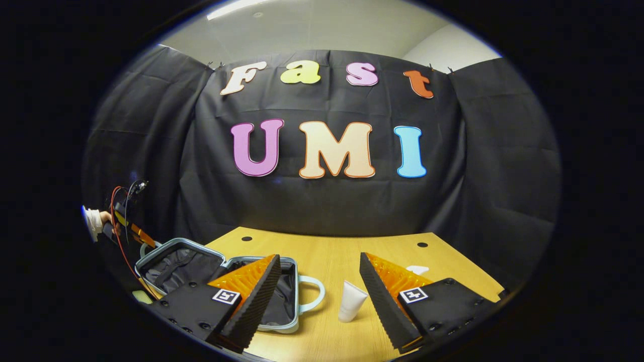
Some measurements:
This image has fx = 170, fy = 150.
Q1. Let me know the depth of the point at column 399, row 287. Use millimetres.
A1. About 80 millimetres from the camera.

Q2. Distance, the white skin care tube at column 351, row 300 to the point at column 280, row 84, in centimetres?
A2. approx 114.8 centimetres

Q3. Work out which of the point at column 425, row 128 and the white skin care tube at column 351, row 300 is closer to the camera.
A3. The closer one is the white skin care tube at column 351, row 300.

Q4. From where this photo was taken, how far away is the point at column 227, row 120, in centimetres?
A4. It's about 81.4 centimetres away.

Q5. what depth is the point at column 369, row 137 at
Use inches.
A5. 32.0 inches from the camera.

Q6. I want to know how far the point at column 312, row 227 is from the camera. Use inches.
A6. Somewhere near 33.6 inches.

